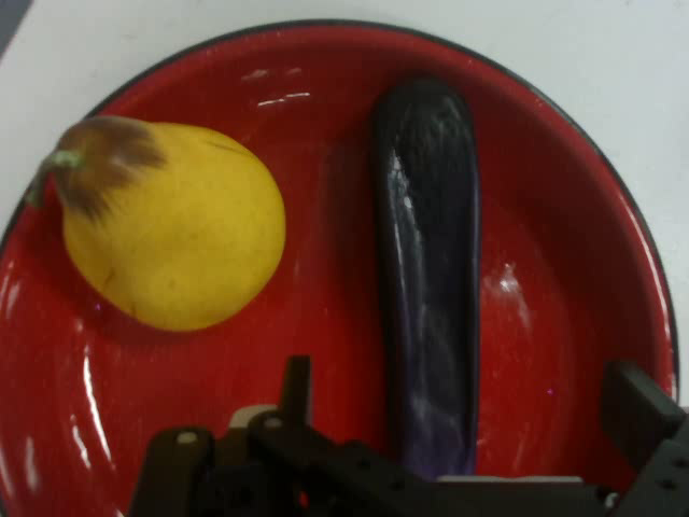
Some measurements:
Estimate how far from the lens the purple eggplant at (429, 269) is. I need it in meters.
About 0.233 m
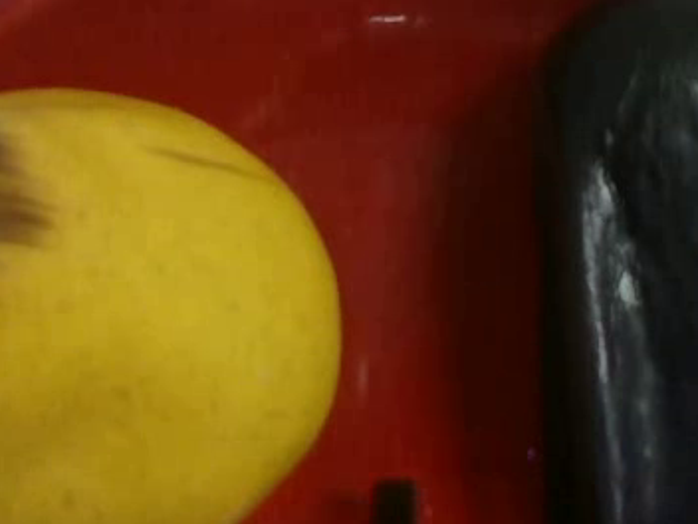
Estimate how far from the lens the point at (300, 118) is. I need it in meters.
About 0.219 m
